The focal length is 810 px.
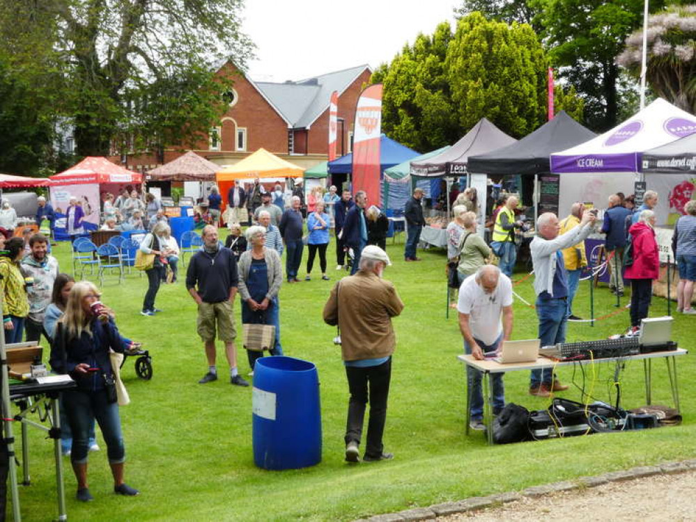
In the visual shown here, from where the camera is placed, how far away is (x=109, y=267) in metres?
19.1

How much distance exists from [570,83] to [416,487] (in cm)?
4626

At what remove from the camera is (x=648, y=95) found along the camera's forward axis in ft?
156

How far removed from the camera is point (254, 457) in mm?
7184

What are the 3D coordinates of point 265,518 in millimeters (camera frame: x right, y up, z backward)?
(-527, -1638, -5180)

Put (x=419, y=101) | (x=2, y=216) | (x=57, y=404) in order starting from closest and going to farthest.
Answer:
(x=57, y=404)
(x=2, y=216)
(x=419, y=101)

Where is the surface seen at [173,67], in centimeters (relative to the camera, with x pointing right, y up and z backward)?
(-891, 988, -4147)

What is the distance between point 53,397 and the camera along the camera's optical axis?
19.0 ft

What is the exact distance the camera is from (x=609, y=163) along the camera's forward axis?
14.6 metres

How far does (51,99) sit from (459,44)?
19609mm

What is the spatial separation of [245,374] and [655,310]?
7396 millimetres

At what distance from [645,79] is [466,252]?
1836 cm

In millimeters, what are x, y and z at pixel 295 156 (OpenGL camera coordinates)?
(-3912, 7696, -60156)

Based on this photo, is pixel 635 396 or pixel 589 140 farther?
pixel 589 140

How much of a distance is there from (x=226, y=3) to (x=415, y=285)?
2919cm

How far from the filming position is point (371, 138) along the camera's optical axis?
17250 millimetres

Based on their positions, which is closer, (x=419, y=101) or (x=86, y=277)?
(x=86, y=277)

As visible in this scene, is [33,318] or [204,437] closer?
[204,437]

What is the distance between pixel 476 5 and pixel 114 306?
4399 centimetres

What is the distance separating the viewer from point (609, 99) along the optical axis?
47406 millimetres

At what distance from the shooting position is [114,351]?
6.36m

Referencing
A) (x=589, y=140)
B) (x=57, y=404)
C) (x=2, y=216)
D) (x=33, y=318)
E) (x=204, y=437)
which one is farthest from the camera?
(x=2, y=216)

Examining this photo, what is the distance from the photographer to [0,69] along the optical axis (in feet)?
130
